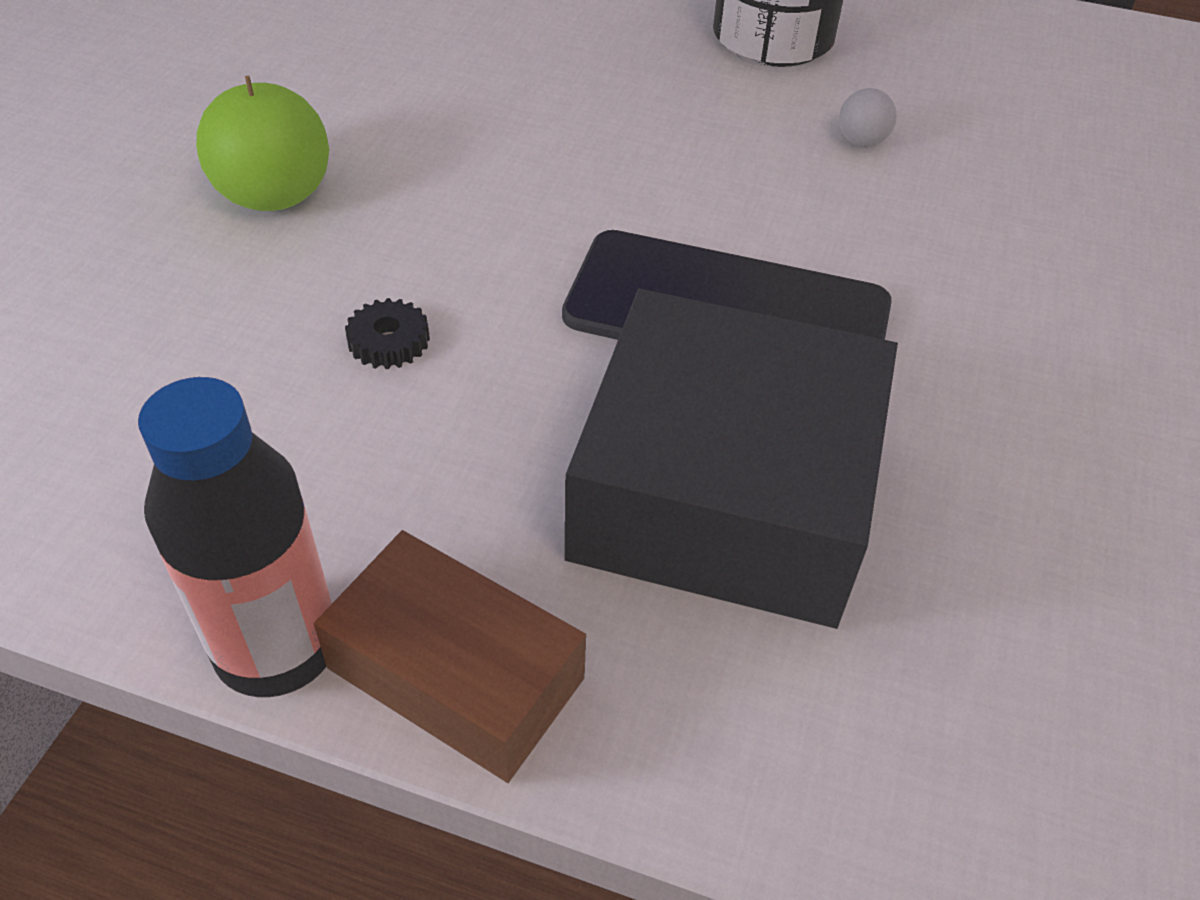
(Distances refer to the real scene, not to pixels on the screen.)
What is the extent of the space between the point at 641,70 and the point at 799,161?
130 millimetres

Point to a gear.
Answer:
(387, 345)

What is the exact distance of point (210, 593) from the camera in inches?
13.95

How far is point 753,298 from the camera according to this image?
548mm

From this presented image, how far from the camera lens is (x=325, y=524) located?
45.9cm

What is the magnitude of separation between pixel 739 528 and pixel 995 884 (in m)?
0.147

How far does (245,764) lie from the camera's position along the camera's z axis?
1.308 metres

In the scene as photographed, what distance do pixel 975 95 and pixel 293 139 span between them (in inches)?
16.50

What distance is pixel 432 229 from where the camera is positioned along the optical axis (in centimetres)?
58.8

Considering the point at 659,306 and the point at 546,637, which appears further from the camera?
the point at 659,306

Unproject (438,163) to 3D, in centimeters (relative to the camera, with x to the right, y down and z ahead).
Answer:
(-9.2, -16.3, 62.7)

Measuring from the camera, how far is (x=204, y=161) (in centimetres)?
56.0

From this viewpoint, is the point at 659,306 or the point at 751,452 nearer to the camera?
the point at 751,452

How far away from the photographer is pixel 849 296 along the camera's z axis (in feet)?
1.808

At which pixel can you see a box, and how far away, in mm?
[732, 457], 415 mm

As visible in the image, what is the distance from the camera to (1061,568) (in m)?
0.456

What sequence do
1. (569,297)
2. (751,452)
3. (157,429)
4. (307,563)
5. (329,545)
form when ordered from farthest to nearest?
1. (569,297)
2. (329,545)
3. (751,452)
4. (307,563)
5. (157,429)

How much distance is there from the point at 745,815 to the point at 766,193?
0.362 metres

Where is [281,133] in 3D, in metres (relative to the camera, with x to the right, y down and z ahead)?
(-0.160, -0.159, 0.552)
